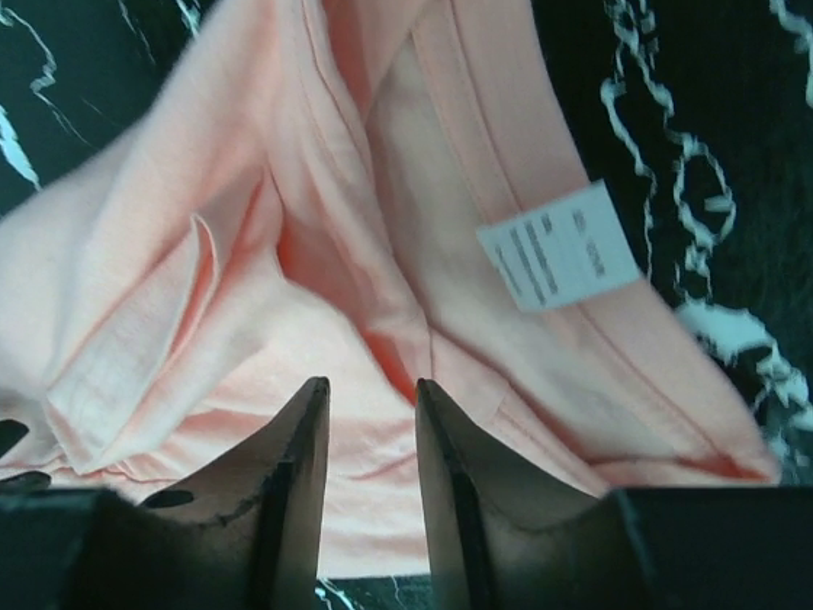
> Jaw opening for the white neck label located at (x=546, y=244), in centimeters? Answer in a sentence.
From the image, the width of the white neck label located at (x=546, y=244) is estimated at 3.1 centimeters.
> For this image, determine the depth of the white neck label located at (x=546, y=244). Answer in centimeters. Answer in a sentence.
The white neck label located at (x=546, y=244) is at a depth of 13.9 centimeters.
